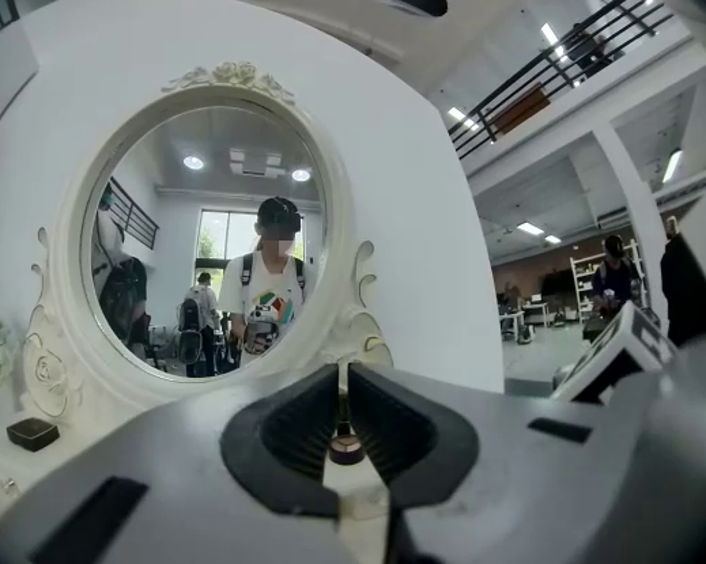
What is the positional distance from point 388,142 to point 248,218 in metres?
0.48

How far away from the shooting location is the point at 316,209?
0.38 m

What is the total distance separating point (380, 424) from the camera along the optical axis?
0.08 metres

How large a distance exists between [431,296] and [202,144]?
645 millimetres

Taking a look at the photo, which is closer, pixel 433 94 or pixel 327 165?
pixel 327 165

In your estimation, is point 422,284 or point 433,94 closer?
point 422,284

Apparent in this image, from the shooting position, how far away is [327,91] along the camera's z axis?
0.46 metres

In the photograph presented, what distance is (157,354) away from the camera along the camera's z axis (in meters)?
0.23

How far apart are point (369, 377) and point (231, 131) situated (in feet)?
1.70

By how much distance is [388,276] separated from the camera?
1.494 ft

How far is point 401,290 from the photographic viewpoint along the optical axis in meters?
0.47

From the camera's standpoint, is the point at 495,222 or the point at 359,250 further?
the point at 495,222

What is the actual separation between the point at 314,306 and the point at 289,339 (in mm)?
62

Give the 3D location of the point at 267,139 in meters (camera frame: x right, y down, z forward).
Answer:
(-0.187, -0.313, 0.361)

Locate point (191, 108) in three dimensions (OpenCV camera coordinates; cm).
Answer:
(-35.9, -38.1, 27.6)

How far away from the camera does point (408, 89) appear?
0.73 m

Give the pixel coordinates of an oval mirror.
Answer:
[214,184]

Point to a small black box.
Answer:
(33,434)

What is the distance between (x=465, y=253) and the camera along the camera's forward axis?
2.063 ft
